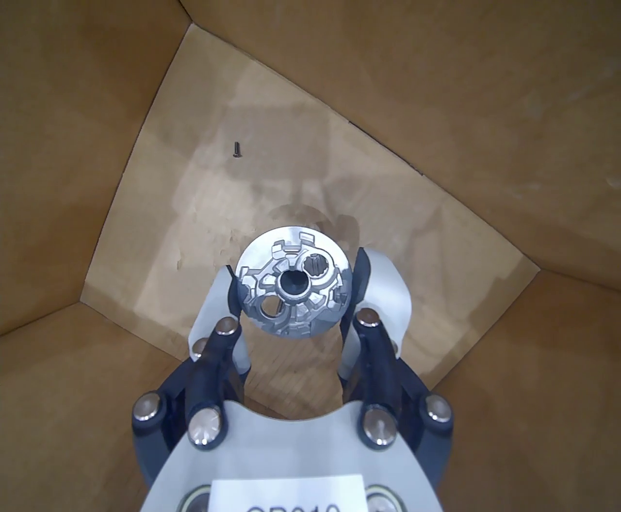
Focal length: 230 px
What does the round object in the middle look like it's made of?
It looks like it's made of silvery metal.
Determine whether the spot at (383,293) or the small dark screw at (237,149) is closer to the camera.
the spot at (383,293)
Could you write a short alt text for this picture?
A two-fingered robot gripper holds a round metal part above a brown bin with a small screw lying on the bottom.
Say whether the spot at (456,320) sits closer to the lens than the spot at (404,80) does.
no
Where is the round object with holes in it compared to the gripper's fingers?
It is between the two fingers of the gripper.
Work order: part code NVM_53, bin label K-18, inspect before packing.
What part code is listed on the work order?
NVM_53
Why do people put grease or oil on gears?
It reduces friction and wear so the gears turn smoothly and last longer.
